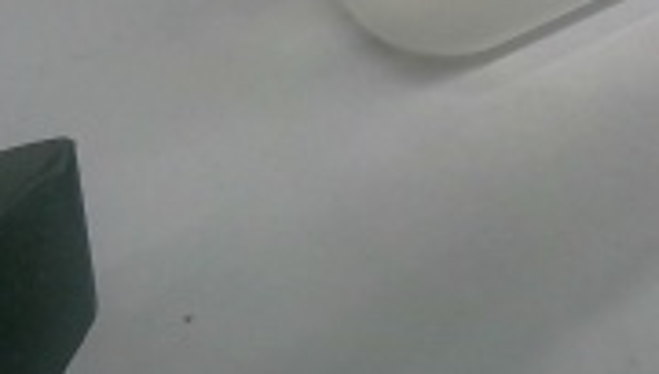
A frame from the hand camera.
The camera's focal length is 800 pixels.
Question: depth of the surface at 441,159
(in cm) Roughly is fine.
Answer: roughly 15 centimeters

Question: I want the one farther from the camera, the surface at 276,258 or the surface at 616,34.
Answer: the surface at 616,34

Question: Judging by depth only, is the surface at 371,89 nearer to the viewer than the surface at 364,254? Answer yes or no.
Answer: no

